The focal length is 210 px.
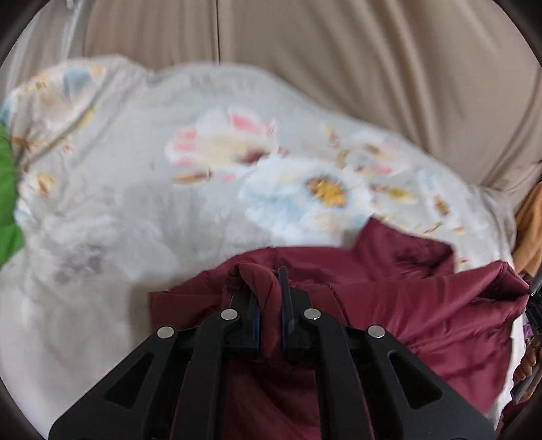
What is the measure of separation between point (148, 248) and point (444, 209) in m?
0.60

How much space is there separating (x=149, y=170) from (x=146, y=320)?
0.700 feet

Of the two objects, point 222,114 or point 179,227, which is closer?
point 179,227

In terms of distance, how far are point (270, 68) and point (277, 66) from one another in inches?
0.71

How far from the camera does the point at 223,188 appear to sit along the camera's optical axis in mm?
273

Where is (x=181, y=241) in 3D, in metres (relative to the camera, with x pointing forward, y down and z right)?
(0.207, 0.023, -0.094)

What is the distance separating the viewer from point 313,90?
41.0cm

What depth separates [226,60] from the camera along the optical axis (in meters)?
0.37

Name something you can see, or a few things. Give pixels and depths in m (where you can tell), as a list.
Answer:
- floral cover [152, 162]: 0.273 m
- dark red padded garment [423, 305]

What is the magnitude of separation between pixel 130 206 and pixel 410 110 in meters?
0.61

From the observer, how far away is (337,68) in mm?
346

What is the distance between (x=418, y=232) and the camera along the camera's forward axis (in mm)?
327

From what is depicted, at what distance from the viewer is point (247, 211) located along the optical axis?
0.26 meters

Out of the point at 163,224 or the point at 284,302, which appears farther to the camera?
the point at 163,224

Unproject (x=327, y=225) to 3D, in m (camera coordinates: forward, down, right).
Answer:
(0.278, 0.006, 0.079)

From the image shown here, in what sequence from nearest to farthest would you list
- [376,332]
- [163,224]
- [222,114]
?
[376,332], [163,224], [222,114]

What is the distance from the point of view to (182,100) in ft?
1.10

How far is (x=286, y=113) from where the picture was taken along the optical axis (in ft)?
1.36
